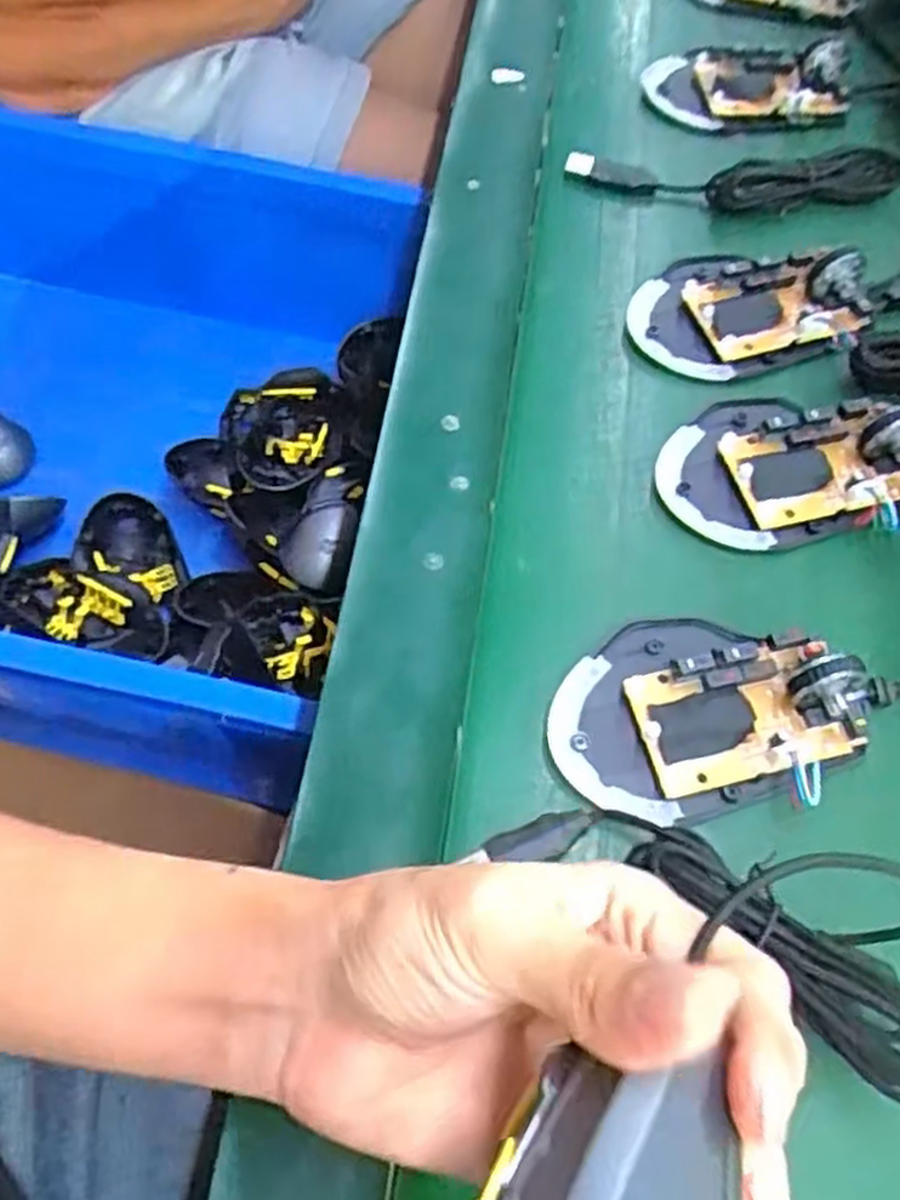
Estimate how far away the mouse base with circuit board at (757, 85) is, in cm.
49.2
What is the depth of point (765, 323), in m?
0.397
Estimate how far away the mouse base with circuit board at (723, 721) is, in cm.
31.5
